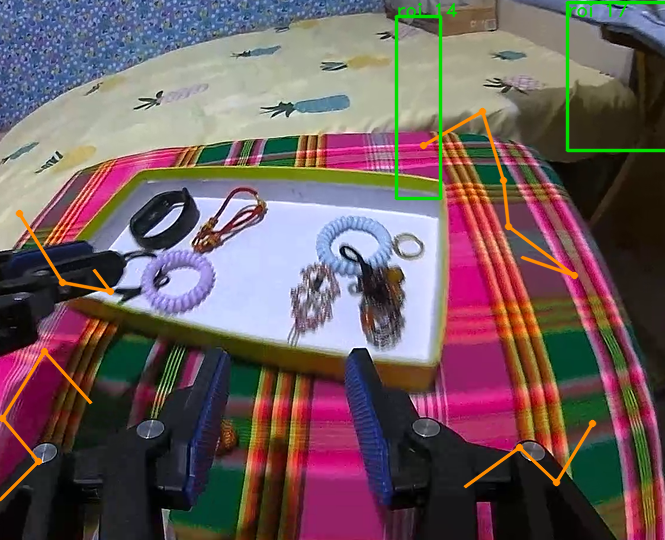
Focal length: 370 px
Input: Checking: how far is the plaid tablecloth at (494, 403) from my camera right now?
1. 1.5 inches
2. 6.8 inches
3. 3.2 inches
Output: 2.
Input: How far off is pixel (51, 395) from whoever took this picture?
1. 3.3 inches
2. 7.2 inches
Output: 2.
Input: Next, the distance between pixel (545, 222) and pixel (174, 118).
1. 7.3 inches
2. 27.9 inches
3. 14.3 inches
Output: 2.
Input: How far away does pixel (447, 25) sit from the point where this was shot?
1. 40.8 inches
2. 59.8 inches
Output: 1.
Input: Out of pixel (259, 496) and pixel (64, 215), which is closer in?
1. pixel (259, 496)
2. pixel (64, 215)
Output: 1.
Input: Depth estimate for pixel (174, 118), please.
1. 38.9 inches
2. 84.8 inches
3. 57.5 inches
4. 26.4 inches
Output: 4.
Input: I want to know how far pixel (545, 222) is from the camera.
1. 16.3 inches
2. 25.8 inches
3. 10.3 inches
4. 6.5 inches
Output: 3.
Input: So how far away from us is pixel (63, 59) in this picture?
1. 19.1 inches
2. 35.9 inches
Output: 2.
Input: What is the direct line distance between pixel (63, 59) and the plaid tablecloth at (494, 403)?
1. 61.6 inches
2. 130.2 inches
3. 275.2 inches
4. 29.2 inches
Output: 1.
